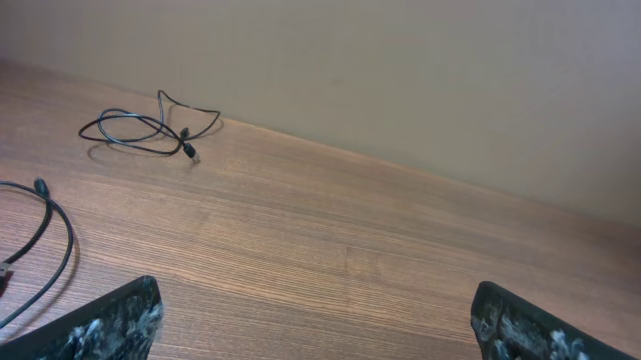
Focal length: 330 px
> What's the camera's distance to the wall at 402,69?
Roughly 572 millimetres.
